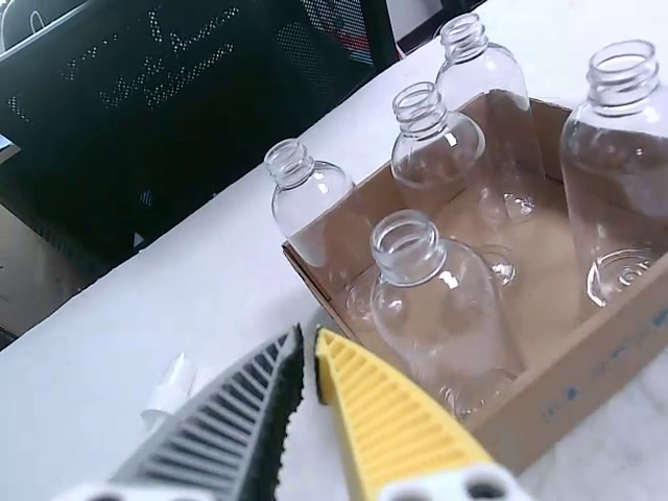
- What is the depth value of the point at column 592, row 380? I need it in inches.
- 7.2 inches
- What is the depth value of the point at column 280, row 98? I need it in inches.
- 24.0 inches
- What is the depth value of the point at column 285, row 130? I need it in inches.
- 24.8 inches
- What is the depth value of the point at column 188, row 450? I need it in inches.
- 3.4 inches
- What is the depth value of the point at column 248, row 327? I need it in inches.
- 13.1 inches
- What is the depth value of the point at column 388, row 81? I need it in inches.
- 19.3 inches
